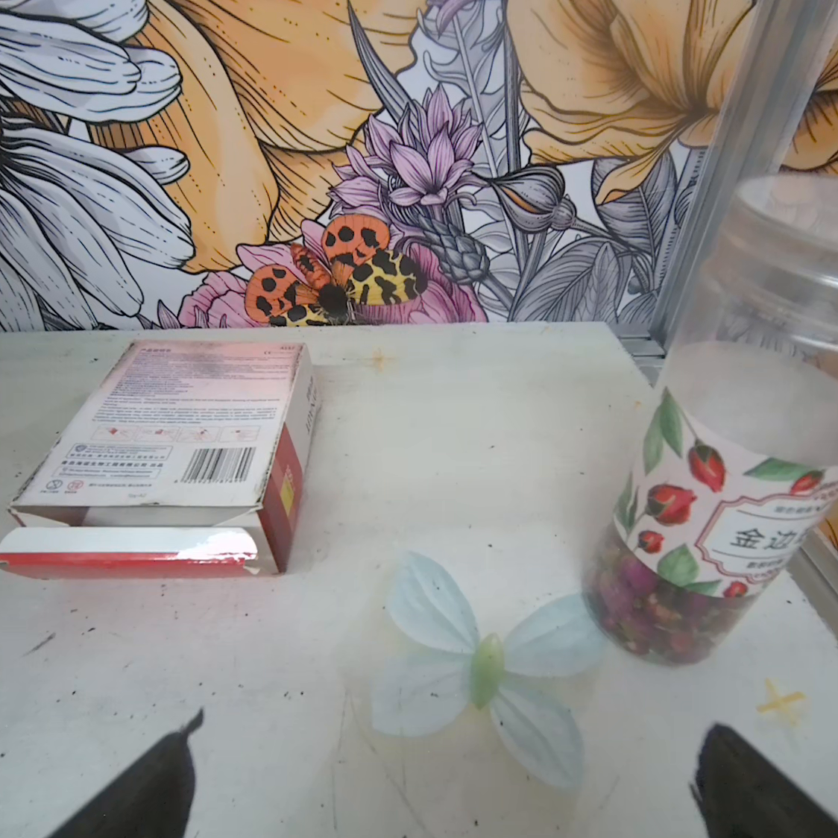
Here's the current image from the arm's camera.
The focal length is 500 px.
the labelled jar at 770,464 approach-axis distance ahead of gripper: 7.0 cm
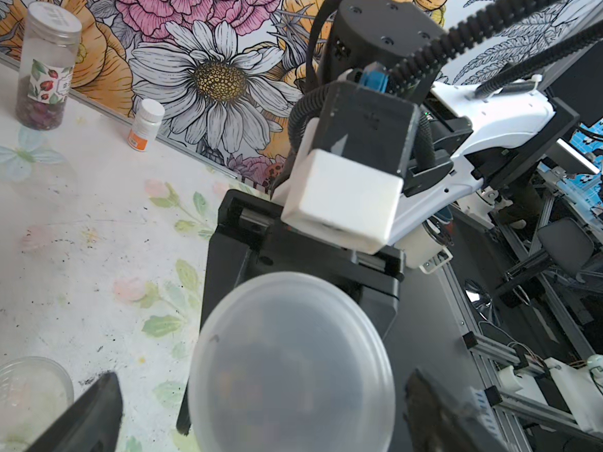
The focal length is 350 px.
the empty jar at 17,412 approach-axis distance ahead of gripper: 6.2 cm
